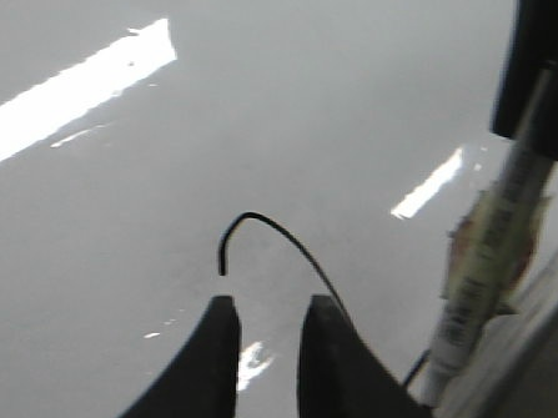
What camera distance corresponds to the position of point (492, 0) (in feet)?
1.470

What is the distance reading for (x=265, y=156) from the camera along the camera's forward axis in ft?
1.111

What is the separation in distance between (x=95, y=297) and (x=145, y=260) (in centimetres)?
2.8

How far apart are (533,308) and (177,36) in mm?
250

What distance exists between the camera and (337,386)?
83 mm

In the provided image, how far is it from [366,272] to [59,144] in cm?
17.0

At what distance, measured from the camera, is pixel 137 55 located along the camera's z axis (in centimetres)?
34.5

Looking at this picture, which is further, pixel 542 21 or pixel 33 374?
pixel 33 374

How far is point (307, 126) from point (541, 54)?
0.176 meters

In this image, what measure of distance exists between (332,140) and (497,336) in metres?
0.136

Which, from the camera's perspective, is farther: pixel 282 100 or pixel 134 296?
pixel 282 100

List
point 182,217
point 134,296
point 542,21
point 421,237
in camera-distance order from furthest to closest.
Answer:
point 421,237 → point 182,217 → point 134,296 → point 542,21

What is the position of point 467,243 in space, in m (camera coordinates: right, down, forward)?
(0.062, 0.011, 0.204)

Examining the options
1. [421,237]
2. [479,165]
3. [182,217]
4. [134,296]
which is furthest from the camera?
[479,165]

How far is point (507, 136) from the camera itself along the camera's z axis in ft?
0.657

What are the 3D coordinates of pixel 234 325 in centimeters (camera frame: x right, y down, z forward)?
(-0.7, 1.9, 10.4)

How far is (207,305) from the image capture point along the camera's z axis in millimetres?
292

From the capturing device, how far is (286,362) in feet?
0.959

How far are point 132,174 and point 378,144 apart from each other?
144 millimetres

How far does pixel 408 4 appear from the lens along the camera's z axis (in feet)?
1.387

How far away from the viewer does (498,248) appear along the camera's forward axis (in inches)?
7.72

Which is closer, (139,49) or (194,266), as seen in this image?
(194,266)

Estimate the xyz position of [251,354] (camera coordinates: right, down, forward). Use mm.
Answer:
(-13, 67, 289)
